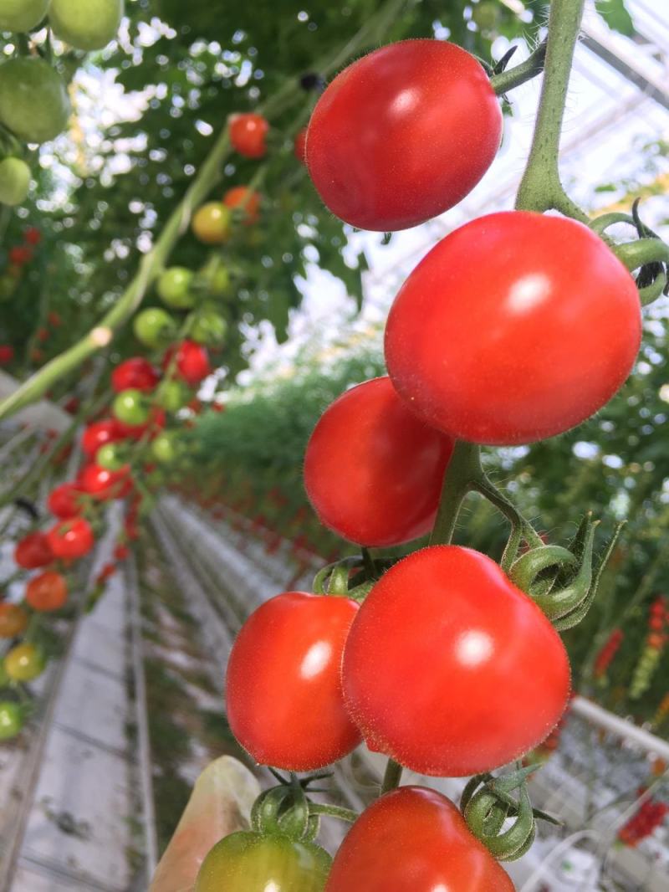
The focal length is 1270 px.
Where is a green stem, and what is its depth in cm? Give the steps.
Position in the image: (519, 72)
Opposite edges: (494, 90), (545, 53)
Size in pixels = sqrt((545 - 494)^2 + (90 - 53)^2) = 63 px
Real size: about 1.1 cm
Distance = focal length * real size / size in pixels = 1270 * 1.1 / 63 = 22.2 cm
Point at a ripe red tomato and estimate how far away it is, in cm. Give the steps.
Position in the image: (513, 329)
Opposite edges: (390, 377), (633, 281)
Size in pixels = sqrt((633 - 390)^2 + (377 - 281)^2) = 261 px
Real size: about 4.0 cm
Distance = focal length * real size / size in pixels = 1270 * 4.0 / 261 = 19.5 cm
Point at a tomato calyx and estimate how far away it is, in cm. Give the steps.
Position in the image: (564, 576)
Opposite edges: (538, 606), (620, 524)
Size in pixels = sqrt((620 - 538)^2 + (606 - 524)^2) = 116 px
Real size: about 1.9 cm
Distance = focal length * real size / size in pixels = 1270 * 1.9 / 116 = 20.8 cm
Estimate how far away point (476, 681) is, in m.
0.200
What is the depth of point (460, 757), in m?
0.200
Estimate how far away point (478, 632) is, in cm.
20.1
